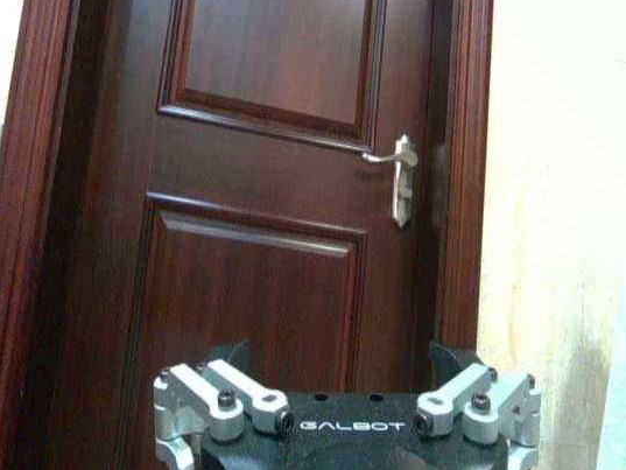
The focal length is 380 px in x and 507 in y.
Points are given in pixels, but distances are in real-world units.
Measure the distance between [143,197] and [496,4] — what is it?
77.2 centimetres

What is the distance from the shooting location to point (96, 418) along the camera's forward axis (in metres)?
0.709

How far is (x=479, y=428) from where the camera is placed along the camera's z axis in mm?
122

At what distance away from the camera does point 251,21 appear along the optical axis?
31.44 inches

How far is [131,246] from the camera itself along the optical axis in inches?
28.98

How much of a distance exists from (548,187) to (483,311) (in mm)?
238

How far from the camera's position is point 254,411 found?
0.133 meters

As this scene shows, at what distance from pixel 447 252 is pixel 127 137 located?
2.109 feet

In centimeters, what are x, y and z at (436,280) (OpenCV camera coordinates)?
(23.6, 6.4, 71.7)

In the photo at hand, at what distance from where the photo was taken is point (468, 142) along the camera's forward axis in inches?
28.05

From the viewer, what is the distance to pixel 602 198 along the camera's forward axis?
75.3 centimetres

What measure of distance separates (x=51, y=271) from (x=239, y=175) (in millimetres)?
351

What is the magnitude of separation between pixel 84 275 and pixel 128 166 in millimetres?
176

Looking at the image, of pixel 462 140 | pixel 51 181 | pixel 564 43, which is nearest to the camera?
pixel 51 181

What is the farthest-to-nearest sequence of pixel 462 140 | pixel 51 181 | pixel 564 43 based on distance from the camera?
pixel 564 43 > pixel 462 140 > pixel 51 181

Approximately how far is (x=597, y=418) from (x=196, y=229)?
32.58 inches

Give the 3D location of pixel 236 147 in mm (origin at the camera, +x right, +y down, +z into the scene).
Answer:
(-158, -136, 774)

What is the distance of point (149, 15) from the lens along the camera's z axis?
2.531ft

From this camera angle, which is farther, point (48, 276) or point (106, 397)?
point (106, 397)

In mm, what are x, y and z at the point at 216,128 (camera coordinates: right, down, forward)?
(-198, -164, 772)

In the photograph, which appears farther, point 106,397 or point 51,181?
point 106,397

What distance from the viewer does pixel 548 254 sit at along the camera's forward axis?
730 millimetres

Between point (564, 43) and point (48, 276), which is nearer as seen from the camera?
point (48, 276)
